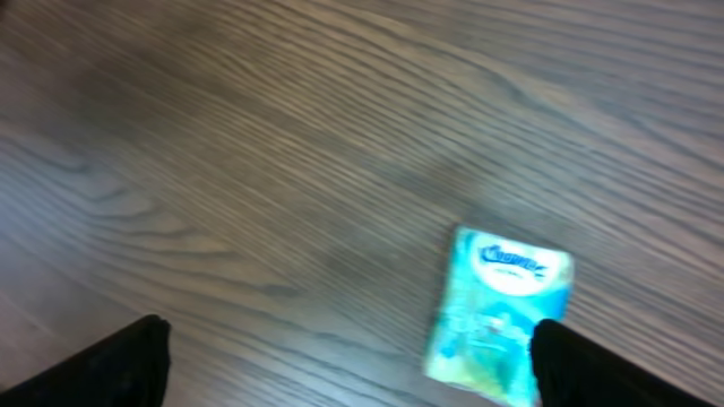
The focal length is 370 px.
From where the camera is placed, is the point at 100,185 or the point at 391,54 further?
the point at 100,185

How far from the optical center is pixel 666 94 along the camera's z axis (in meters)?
0.173

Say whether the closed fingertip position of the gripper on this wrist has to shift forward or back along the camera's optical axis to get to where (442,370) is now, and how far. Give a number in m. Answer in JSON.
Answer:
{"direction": "forward", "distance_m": 0.084}

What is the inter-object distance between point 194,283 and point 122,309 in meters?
0.062

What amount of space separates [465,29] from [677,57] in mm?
99

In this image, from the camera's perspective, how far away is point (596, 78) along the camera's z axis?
18.1 cm

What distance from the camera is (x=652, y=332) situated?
0.570 ft

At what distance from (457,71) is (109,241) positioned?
25.4 cm

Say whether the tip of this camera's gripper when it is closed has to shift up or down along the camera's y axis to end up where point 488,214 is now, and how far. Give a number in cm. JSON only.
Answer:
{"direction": "up", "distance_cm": 2.8}

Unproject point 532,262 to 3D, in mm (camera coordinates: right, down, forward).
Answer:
(79, 28, 166)

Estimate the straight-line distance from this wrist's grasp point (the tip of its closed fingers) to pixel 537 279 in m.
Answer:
0.107

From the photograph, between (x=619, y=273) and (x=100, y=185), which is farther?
(x=100, y=185)

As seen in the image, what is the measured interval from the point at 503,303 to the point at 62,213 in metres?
0.301

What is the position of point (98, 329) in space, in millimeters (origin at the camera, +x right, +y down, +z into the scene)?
(-183, 90, 256)

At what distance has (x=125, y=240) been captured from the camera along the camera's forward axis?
0.250 metres

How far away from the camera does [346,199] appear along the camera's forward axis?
212 millimetres

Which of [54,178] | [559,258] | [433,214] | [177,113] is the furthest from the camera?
[54,178]

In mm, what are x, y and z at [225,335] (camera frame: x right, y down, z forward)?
(-84, 84, 231)

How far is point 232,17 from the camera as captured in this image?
0.759 ft

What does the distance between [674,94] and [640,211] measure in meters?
0.058

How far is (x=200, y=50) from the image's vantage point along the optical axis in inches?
9.32

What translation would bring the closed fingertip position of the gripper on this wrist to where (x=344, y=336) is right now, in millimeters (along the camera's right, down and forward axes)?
(-8, 43, 117)

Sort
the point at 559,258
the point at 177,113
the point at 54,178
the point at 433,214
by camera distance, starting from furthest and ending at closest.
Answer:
1. the point at 54,178
2. the point at 177,113
3. the point at 433,214
4. the point at 559,258

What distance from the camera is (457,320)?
0.580 ft

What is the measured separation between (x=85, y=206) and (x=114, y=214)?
0.027m

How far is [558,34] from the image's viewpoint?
0.607 ft

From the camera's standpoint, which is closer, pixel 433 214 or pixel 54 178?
pixel 433 214
